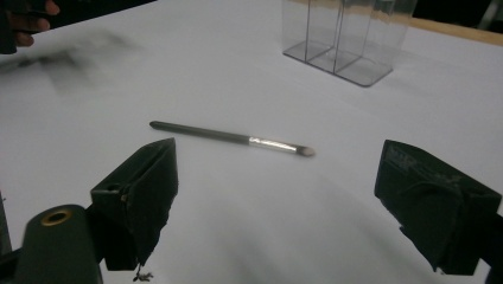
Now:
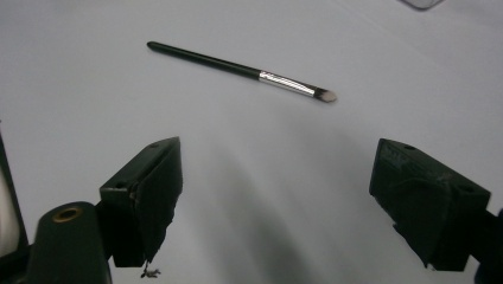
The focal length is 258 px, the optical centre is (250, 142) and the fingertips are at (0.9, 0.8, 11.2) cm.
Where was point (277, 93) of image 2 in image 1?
[265, 154]
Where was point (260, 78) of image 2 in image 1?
[250, 143]
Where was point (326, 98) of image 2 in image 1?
[307, 153]
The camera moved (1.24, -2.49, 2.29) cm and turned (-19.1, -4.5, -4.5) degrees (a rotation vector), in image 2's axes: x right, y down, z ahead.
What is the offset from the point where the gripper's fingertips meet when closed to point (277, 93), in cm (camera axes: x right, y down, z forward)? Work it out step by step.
In image 1: (265, 154)
Lens distortion: small
With the camera's turn undone = (265, 154) rotated by (19.1, 4.5, 4.5) degrees = (289, 68)
Parallax in y = 68 − 93 = -25 px
Pixels from centre = 68 − 142 = -74 px
Depth = (focal length × move down − pixels from centre × move ahead) / parallax = (258 × (-2.49) − (-74) × 2.29) / (-25) = (-642.42 − (-169.46)) / (-25) = -472.96 / (-25) = 18.9 cm
Right of the camera = (x − centre x) × depth / focal length = (277 − 250) × 18.9 / 258 = 2.0 cm
Down from the camera = (y − centre y) × depth / focal length = (93 − 142) × 18.9 / 258 = -3.6 cm
Offset = (right, down, depth) − fingertips = (2.0, -3.6, 18.9) − (0.9, 0.8, 11.2) = (1.1, -4.4, 7.7) cm
Between the fingers? no
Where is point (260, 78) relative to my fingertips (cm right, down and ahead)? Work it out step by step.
In image 1: (250, 143)
Lens distortion: small
With the camera's turn undone = (250, 143) rotated by (19.1, 4.5, 4.5) degrees = (275, 55)
Parallax in y = 55 − 78 = -23 px
Pixels from centre = 55 − 142 = -87 px
Depth = (focal length × move down − pixels from centre × move ahead) / parallax = (258 × (-2.49) − (-87) × 2.29) / (-23) = (-642.42 − (-199.23)) / (-23) = -443.19 / (-23) = 19.3 cm
Right of the camera = (x − centre x) × depth / focal length = (260 − 250) × 19.3 / 258 = 0.7 cm
Down from the camera = (y − centre y) × depth / focal length = (78 − 142) × 19.3 / 258 = -4.8 cm
Offset = (right, down, depth) − fingertips = (0.7, -4.8, 19.3) − (0.9, 0.8, 11.2) = (-0.2, -5.6, 8.1) cm
Between the fingers? no
